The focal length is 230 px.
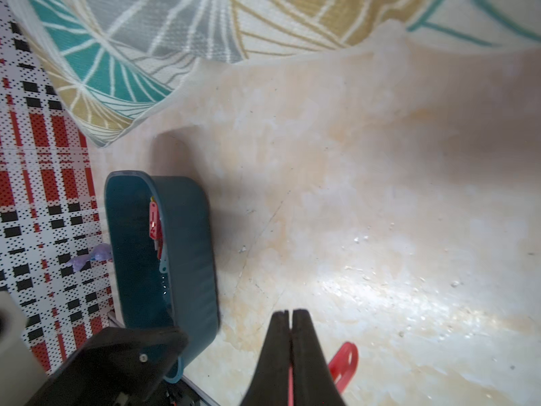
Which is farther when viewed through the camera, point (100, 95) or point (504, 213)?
point (100, 95)

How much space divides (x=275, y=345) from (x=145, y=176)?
0.233 metres

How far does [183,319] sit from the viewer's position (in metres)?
0.264

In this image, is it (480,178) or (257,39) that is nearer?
(257,39)

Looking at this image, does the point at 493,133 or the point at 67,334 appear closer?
the point at 493,133

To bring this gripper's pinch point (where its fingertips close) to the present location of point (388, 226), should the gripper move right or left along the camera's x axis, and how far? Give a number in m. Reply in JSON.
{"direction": "right", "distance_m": 0.077}

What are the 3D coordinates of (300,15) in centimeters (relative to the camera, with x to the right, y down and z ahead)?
(1.1, -6.5, 8.3)

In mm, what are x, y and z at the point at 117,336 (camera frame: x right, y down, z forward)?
(-124, 101, 196)

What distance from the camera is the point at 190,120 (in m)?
0.300

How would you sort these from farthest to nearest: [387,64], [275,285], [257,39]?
[275,285], [387,64], [257,39]

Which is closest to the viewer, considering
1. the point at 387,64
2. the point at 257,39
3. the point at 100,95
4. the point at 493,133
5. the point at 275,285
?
the point at 257,39

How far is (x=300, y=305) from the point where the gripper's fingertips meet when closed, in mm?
145

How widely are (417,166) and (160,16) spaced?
0.164 m

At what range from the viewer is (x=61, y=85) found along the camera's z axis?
20.2 centimetres

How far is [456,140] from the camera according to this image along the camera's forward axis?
0.437 feet

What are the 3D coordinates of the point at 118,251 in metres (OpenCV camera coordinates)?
(-0.223, 0.067, 0.355)

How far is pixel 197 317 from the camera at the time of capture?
0.924 feet

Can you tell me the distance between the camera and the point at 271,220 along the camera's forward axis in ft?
0.782

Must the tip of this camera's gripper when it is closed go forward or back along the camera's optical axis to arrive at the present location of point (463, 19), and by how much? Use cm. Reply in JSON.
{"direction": "back", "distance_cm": 3.3}

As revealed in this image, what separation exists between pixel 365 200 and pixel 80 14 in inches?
7.69

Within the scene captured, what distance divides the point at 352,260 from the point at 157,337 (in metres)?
0.169

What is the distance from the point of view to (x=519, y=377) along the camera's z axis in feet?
0.426

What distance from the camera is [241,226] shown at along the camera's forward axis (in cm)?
26.7

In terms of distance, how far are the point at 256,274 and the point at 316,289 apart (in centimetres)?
7.7

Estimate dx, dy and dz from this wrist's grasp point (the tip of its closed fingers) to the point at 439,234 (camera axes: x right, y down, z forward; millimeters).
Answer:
(103, -30, 51)

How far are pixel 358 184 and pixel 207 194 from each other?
0.637 feet

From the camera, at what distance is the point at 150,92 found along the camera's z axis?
0.166 m
